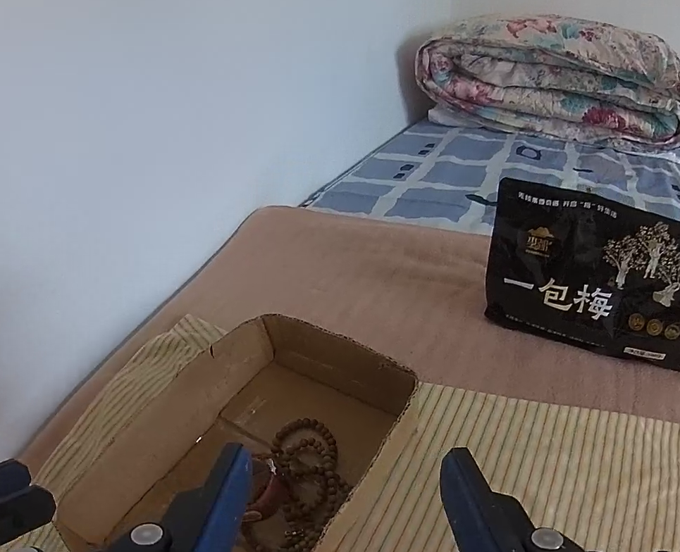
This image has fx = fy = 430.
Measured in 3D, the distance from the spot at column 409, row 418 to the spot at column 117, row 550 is 0.25 metres.
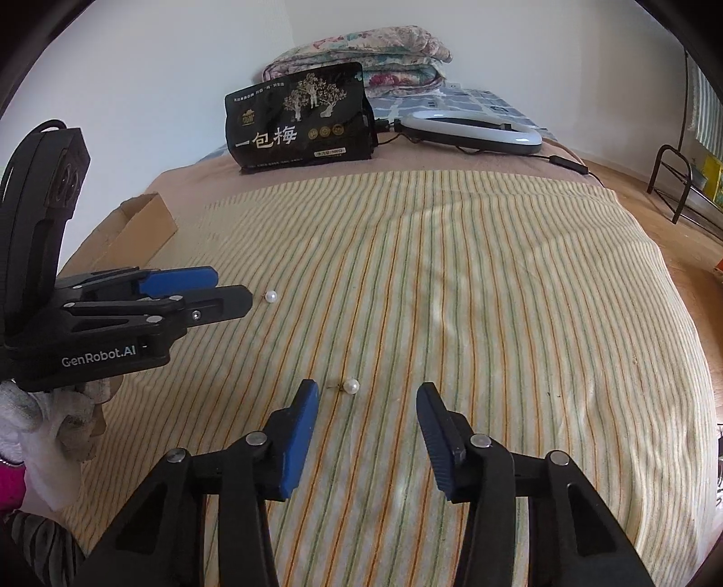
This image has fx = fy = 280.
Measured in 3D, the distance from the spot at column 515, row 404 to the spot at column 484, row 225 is 0.15 metres.
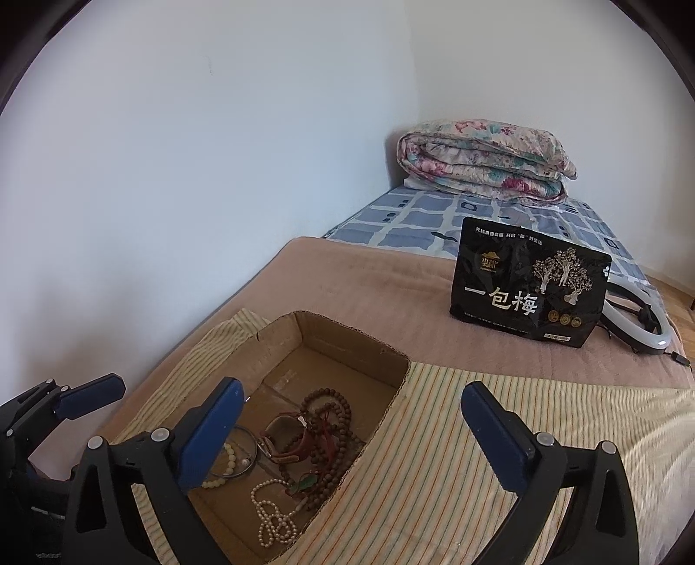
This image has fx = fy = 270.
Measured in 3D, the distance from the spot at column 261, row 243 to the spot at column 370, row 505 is 0.51 metres.
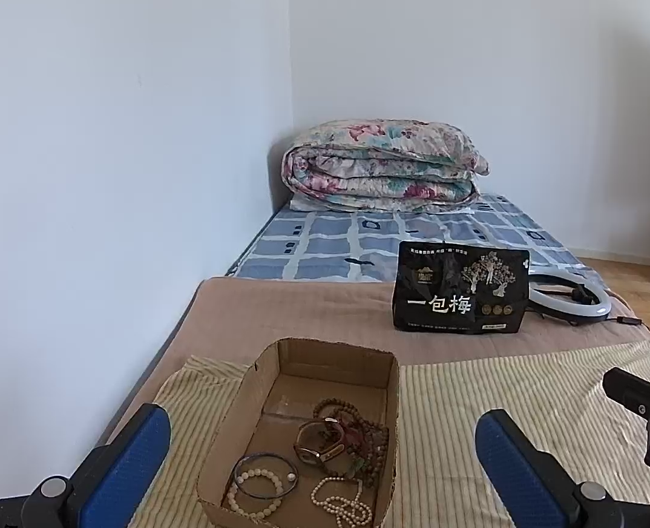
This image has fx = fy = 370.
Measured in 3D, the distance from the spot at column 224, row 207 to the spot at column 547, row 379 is 0.78 metres.
